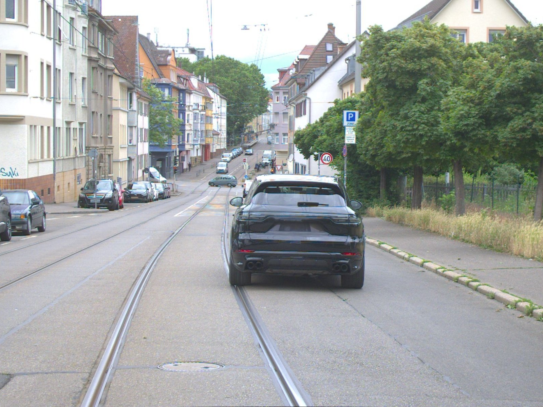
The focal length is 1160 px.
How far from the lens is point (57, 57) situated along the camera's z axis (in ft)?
206

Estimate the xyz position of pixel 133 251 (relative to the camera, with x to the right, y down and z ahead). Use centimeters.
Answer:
(-292, 101, 2467)

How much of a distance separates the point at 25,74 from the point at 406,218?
22490mm

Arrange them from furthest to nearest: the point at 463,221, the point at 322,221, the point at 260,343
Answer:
1. the point at 463,221
2. the point at 322,221
3. the point at 260,343

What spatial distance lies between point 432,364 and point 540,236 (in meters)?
14.4

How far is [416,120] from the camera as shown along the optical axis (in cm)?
3256

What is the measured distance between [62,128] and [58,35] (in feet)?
17.1

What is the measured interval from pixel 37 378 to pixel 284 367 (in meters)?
2.11

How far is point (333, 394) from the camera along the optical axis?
8627mm

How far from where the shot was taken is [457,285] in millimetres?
19021

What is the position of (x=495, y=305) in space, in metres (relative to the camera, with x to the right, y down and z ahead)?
(3.10, 1.40, 16.06)

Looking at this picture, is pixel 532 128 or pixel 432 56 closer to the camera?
pixel 532 128

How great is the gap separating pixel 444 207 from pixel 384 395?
33.6 m

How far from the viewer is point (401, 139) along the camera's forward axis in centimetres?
3319

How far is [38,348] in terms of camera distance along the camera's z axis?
11.0 meters

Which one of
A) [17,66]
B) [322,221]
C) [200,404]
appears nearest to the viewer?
[200,404]

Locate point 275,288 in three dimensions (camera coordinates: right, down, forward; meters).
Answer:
(0.06, 1.22, 16.85)

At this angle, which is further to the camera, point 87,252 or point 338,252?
point 87,252

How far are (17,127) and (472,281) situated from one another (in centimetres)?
4027

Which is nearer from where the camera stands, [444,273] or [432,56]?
[444,273]

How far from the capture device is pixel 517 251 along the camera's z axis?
993 inches

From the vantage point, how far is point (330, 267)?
1590cm

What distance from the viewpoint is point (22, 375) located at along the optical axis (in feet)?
30.9
